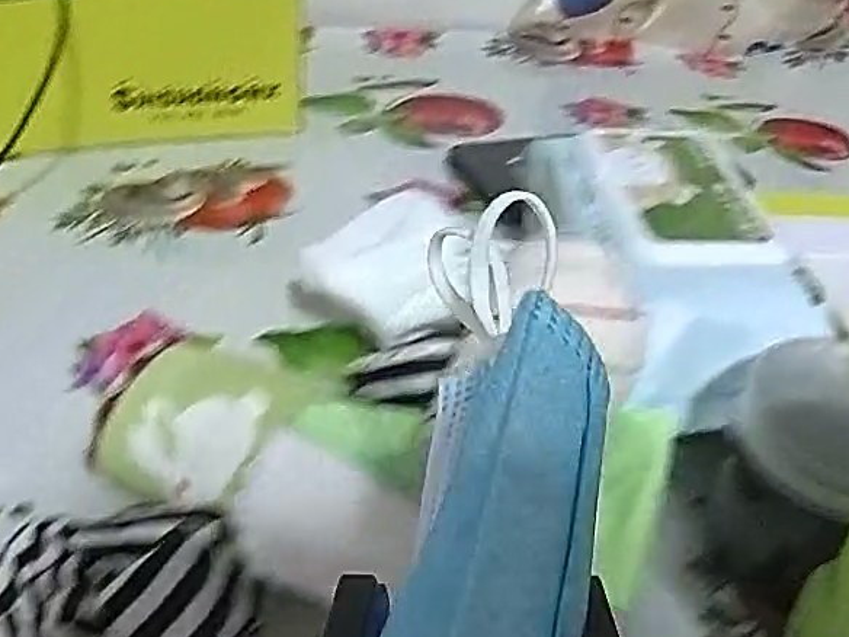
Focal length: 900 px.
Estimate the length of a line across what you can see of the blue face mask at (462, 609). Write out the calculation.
Physical span ≈ 2.1 cm
Edge pixels: (393, 601), (583, 625)
Apparent span = √((583 − 393)² + (625 − 601)²) = 192 px
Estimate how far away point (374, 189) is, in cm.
45.1
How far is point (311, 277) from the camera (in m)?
0.331
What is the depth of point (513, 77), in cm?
59.5
